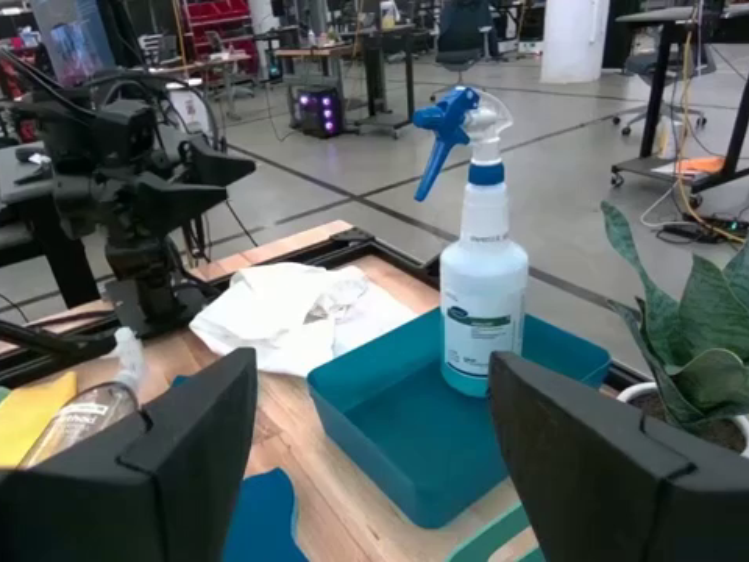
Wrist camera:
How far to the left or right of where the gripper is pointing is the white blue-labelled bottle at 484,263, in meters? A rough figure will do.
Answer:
right: 0.14 m
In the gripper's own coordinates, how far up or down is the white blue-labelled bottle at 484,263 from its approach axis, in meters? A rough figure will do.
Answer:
down: 0.10 m
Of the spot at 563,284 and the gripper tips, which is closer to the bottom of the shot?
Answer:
the gripper tips
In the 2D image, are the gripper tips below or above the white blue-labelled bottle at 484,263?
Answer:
below
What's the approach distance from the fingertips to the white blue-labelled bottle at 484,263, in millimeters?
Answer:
369 mm
